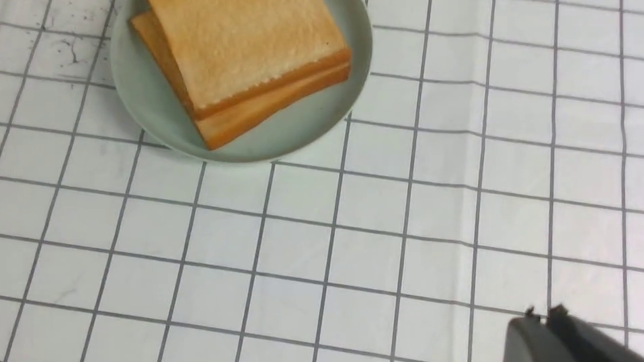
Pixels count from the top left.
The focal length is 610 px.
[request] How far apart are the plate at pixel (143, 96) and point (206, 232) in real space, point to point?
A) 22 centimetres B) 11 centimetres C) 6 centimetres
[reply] B) 11 centimetres
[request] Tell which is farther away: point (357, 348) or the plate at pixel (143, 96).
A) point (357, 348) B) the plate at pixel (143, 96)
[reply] B) the plate at pixel (143, 96)
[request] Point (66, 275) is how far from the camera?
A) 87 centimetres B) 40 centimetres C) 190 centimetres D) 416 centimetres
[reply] B) 40 centimetres
